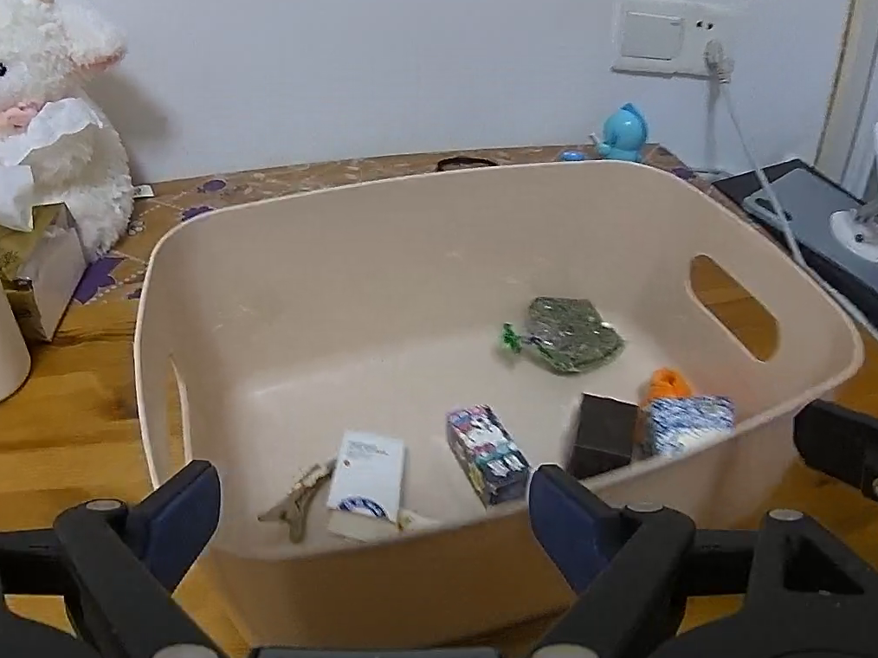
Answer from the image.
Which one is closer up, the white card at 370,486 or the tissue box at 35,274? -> The white card is nearer.
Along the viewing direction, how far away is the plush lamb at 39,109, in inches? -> That's 16.9 inches.
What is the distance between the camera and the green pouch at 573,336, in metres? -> It's about 0.368 metres away.
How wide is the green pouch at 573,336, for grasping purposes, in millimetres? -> I'd put it at 58 millimetres.
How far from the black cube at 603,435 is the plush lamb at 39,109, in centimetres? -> About 44.7 centimetres, straight-line.
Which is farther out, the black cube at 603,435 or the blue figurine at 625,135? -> the blue figurine
